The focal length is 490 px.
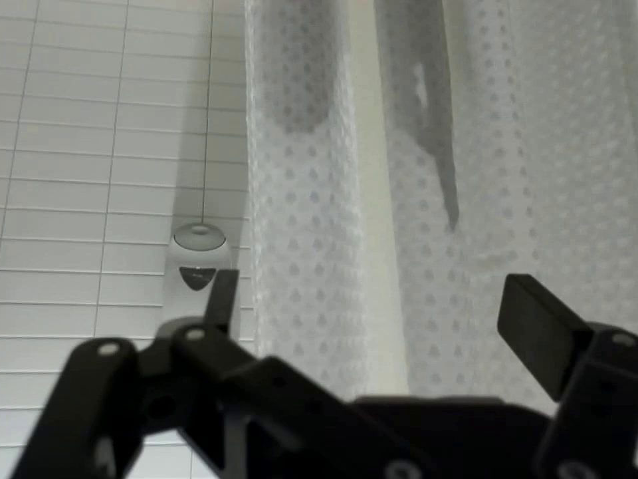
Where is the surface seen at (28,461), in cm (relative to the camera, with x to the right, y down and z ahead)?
(-4.6, 3.5, 7.4)

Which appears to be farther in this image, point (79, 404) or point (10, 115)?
point (10, 115)

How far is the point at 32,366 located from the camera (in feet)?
3.243

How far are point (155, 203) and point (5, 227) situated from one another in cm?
32.8

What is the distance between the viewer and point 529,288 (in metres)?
0.151

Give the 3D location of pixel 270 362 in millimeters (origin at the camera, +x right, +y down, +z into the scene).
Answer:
(-10, 25, 97)

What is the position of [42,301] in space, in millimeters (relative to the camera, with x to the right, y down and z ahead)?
(-603, 136, 1023)

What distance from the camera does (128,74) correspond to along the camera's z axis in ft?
3.982

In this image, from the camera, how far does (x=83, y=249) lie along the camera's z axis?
3.513 ft

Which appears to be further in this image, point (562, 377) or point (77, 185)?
point (77, 185)

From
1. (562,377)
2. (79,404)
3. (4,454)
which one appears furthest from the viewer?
(4,454)

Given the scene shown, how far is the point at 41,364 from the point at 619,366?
112.4 centimetres

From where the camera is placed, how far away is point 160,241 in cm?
111.5

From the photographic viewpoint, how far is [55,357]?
1004 millimetres

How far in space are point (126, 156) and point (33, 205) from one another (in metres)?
0.237

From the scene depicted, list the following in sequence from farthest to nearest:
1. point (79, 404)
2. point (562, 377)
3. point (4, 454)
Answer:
1. point (4, 454)
2. point (562, 377)
3. point (79, 404)

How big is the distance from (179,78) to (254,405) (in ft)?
4.214

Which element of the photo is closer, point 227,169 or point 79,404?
point 79,404

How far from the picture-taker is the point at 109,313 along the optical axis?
105.2 centimetres

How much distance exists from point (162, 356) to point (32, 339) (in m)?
1.074

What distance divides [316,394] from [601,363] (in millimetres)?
63

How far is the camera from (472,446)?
0.284ft

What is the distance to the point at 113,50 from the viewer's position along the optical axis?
4.018 ft
